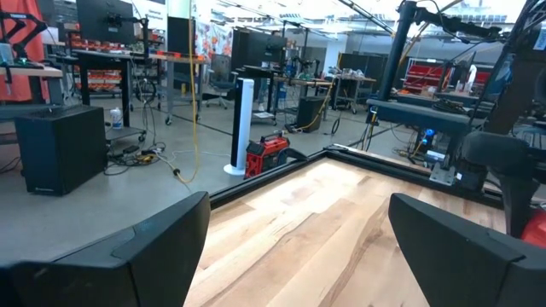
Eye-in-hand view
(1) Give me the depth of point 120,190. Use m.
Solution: 2.09
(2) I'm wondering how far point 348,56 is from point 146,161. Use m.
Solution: 3.97
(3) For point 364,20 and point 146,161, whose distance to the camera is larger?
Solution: point 364,20
